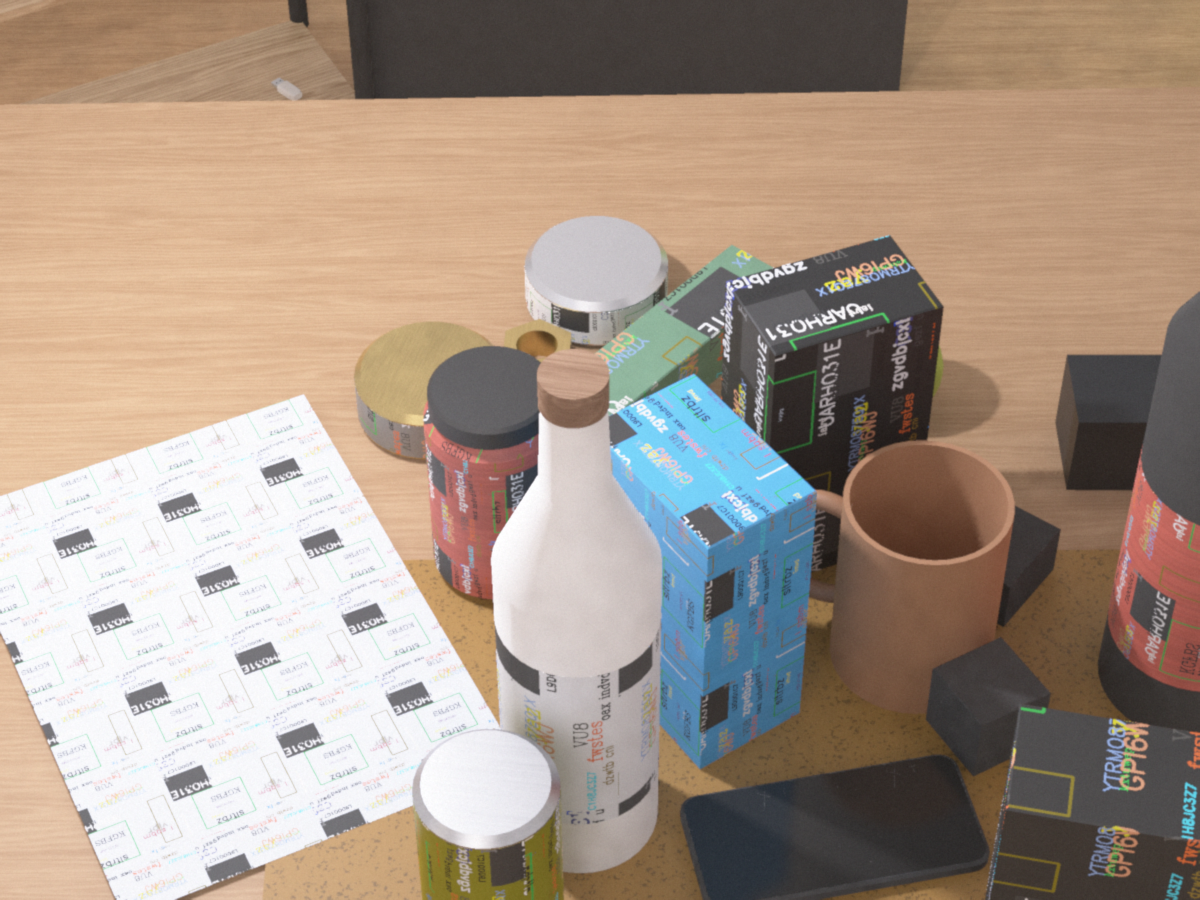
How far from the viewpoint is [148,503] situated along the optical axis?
55.80 inches

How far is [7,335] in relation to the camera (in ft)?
4.981

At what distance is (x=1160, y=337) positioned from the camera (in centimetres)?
151.1

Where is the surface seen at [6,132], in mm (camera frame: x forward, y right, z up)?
(1653, -384, 206)

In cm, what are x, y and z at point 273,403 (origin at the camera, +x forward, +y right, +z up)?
(147.7, -18.9, 2.7)

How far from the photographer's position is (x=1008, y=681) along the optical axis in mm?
1272

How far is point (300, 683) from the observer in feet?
4.354

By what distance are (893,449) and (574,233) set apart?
1.048 ft

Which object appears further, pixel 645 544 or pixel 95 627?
pixel 95 627

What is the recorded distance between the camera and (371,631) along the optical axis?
135.1cm

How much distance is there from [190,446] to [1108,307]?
0.550 metres

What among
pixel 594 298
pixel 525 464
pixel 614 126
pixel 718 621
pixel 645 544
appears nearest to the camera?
pixel 645 544

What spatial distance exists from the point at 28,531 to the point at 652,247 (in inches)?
15.72

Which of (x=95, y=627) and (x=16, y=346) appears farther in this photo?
(x=16, y=346)

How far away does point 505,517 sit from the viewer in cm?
131.4

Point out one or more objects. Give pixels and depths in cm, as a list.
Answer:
- jar (479, 456): 128.5 cm
- block (1104, 418): 138.8 cm

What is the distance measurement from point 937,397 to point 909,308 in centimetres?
21.5

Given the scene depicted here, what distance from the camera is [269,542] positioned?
1396 millimetres
